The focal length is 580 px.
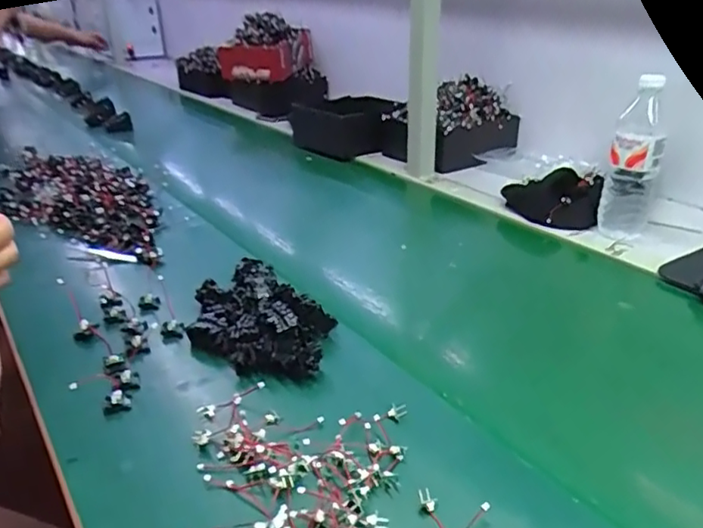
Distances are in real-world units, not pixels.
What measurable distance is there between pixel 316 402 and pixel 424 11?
2.611 ft

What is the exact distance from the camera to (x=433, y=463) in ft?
1.494

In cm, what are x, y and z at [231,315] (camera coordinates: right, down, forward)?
(-12.7, 5.5, 62.0)

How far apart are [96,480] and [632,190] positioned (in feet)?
2.520

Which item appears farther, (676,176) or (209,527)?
(676,176)

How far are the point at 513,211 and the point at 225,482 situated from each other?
0.715m

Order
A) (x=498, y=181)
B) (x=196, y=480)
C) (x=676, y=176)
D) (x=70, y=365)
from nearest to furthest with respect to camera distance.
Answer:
(x=196, y=480) → (x=70, y=365) → (x=676, y=176) → (x=498, y=181)

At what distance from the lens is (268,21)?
188.3cm

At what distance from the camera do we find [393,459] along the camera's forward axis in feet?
1.505

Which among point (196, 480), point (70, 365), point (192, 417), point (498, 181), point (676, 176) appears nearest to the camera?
point (196, 480)

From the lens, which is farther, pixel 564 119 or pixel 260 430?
pixel 564 119

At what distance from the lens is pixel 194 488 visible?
446 millimetres

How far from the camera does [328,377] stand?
1.848 ft

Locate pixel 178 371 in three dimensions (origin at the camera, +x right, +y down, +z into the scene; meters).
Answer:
(-0.171, 0.107, 0.579)

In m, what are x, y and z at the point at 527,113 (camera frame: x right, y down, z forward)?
(0.392, -0.336, 1.292)

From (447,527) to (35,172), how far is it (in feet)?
3.518

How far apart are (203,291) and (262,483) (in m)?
0.279

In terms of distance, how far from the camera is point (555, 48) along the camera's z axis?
139.0 centimetres

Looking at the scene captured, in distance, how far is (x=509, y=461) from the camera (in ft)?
1.469

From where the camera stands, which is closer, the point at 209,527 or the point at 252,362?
the point at 209,527

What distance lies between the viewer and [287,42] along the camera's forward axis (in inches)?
73.55

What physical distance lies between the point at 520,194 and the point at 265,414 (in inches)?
25.44

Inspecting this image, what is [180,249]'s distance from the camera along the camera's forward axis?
941 millimetres
